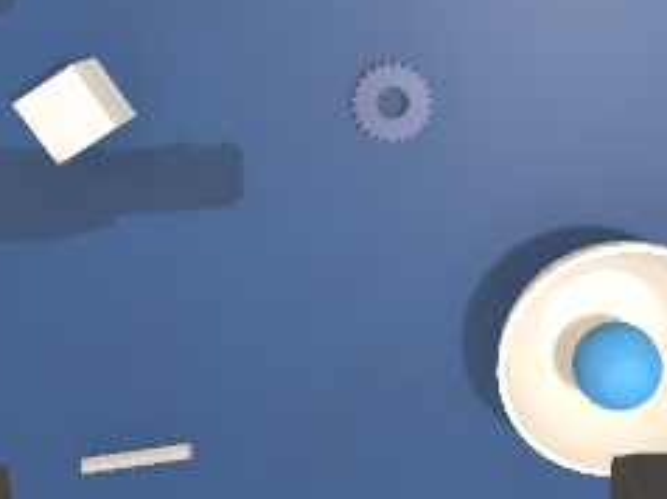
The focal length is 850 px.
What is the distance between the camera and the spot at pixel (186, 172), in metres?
0.418 m.

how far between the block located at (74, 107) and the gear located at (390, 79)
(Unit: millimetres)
140 mm.

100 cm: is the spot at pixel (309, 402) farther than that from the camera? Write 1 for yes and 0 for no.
0

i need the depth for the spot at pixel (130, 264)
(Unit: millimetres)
434 mm.

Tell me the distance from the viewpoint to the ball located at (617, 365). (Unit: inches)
15.3 in.

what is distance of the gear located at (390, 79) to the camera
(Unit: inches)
15.4 in.

